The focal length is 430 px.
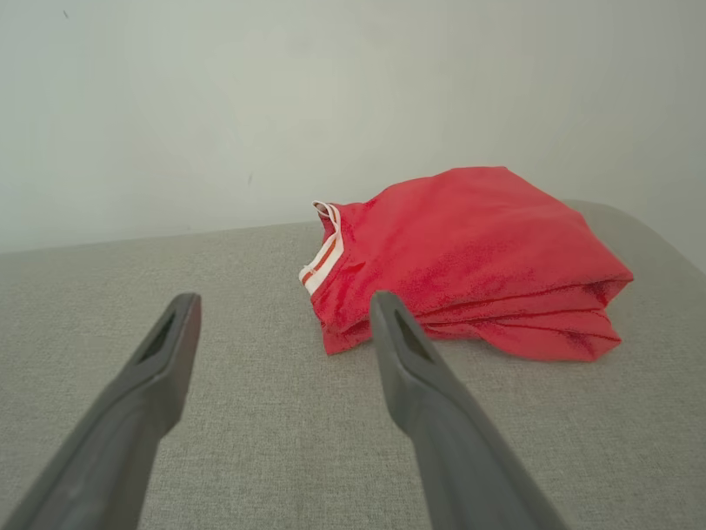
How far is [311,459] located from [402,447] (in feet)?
0.172

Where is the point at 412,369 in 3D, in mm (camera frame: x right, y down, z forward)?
(11, 19, 82)

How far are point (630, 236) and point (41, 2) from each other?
2.303 feet

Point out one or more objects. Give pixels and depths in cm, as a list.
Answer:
- garment (473, 252): 29.4 cm

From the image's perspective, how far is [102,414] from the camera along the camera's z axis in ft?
0.223

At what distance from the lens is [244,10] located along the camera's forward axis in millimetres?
477

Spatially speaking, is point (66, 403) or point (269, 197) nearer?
point (66, 403)

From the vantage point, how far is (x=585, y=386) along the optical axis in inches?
11.28

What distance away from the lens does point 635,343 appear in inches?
12.53

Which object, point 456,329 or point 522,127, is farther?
point 522,127

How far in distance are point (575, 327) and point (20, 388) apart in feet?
1.277

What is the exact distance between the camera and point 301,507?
0.226 meters

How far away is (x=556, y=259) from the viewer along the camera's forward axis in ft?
0.965

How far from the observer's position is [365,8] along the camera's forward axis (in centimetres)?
48.6

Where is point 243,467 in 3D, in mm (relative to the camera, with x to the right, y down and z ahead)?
(-63, 116, 240)

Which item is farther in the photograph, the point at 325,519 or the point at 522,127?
the point at 522,127

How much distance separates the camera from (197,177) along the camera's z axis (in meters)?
0.597

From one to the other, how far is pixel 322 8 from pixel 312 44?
0.040m
